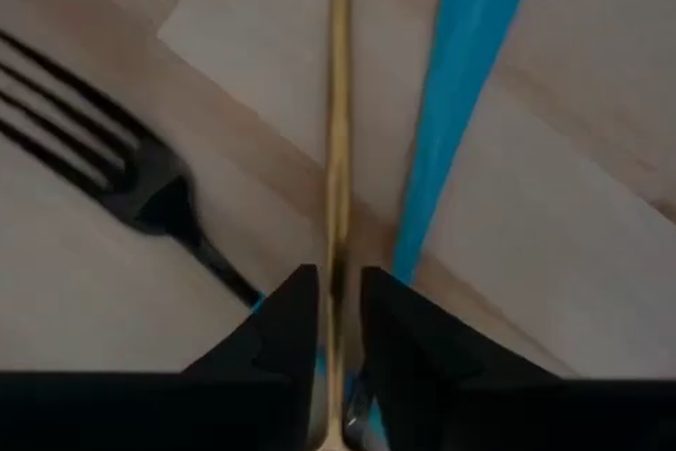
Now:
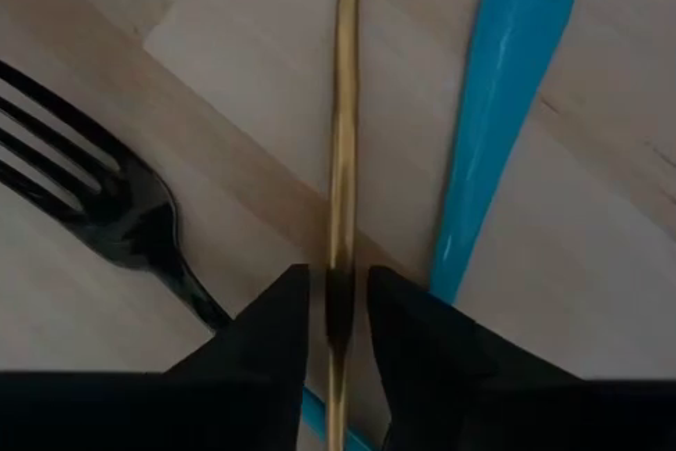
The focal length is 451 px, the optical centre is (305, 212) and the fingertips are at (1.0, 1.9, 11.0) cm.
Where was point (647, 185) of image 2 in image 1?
[612, 148]
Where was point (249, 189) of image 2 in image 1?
[254, 160]
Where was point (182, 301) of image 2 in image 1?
[199, 264]
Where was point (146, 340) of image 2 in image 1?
[168, 300]
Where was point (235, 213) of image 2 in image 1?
[243, 182]
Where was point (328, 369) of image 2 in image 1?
[327, 318]
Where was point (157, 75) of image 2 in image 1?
[170, 61]
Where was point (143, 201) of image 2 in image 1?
[161, 175]
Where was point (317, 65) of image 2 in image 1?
[311, 49]
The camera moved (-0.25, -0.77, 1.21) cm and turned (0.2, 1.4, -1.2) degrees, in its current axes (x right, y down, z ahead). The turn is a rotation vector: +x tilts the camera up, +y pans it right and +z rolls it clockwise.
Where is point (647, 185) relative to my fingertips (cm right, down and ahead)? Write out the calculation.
Match in image 1: (612, 148)
Lens distortion: small
With the camera's turn undone = (612, 148) rotated by (-0.2, -1.4, 1.2) degrees = (597, 157)
Parallax in x = 597 - 647 = -50 px
Pixels from centre = 597 - 305 = 292 px
Depth = (focal length * move right - pixels from centre * move ahead) / parallax = (451 * (-0.25) - 292 * 1.21) / (-50) = (-112.75 - 353.32) / (-50) = -466.07 / (-50) = 9.3 cm
Right of the camera = (x - centre x) * depth / focal length = (647 - 305) * 9.3 / 451 = 7.1 cm
Down from the camera = (y - centre y) * depth / focal length = (185 - 212) * 9.3 / 451 = -0.6 cm
Offset = (right, down, depth) - fingertips = (7.1, -0.6, 9.3) - (1.0, 1.9, 11.0) = (6.1, -2.5, -1.7) cm
Is that point where the fingertips would close? no
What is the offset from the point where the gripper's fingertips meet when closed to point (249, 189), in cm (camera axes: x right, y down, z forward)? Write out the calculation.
Match in image 1: (254, 160)
Lens distortion: small
With the camera's turn undone = (254, 160) rotated by (-0.2, -1.4, 1.2) degrees = (244, 160)
Parallax in y = 160 - 189 = -29 px
Pixels from centre = 160 - 212 = -52 px
Depth = (focal length * move down - pixels from centre * move ahead) / parallax = (451 * (-0.77) - (-52) * 1.21) / (-29) = (-347.27 - (-62.92)) / (-29) = -284.35 / (-29) = 9.8 cm
Right of the camera = (x - centre x) * depth / focal length = (249 - 305) * 9.8 / 451 = -1.2 cm
Down from the camera = (y - centre y) * depth / focal length = (189 - 212) * 9.8 / 451 = -0.5 cm
Offset = (right, down, depth) - fingertips = (-1.2, -0.5, 9.8) - (1.0, 1.9, 11.0) = (-2.2, -2.4, -1.2) cm
Is that point where the fingertips would close? no
